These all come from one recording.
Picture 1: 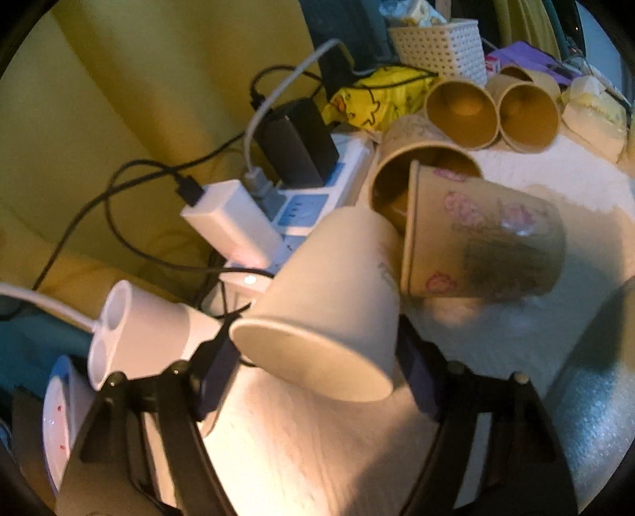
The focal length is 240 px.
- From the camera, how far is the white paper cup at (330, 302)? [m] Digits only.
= 0.082
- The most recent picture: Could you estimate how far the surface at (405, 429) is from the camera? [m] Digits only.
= 0.095
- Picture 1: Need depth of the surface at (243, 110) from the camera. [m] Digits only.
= 0.153
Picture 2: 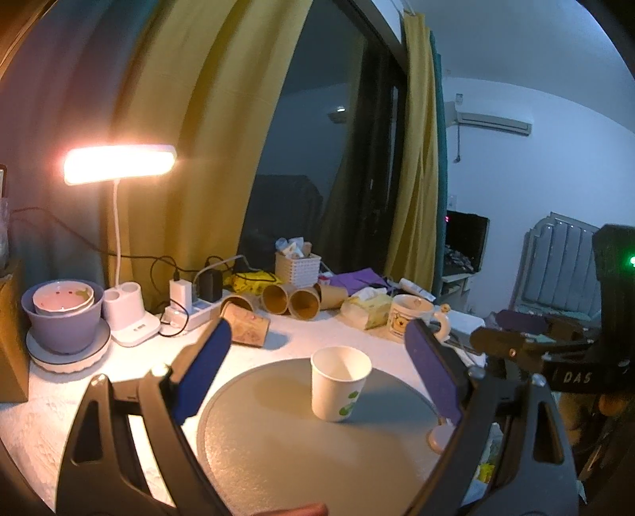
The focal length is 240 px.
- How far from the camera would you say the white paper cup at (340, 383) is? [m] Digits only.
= 0.229
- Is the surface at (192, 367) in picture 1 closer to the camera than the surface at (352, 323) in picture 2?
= Yes.
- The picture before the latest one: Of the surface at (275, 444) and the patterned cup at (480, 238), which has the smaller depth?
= patterned cup at (480, 238)
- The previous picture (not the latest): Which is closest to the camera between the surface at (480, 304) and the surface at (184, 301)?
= surface at (480, 304)
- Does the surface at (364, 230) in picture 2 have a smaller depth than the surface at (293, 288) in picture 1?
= No.
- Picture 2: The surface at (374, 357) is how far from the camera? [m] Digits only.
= 0.417
